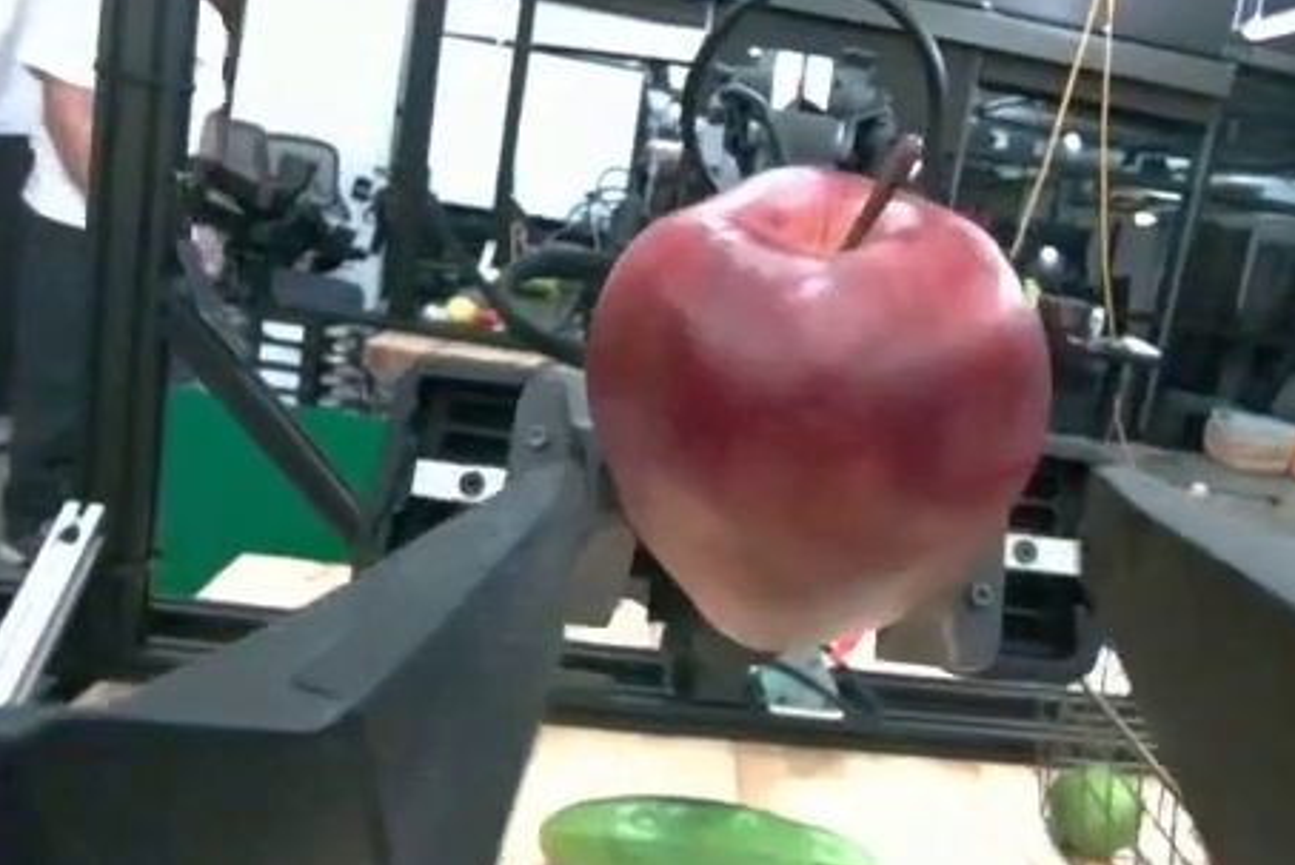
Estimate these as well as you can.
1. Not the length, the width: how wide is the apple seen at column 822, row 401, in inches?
2.4 inches or so.
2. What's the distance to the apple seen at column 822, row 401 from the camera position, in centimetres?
Looks like 10.9 centimetres.
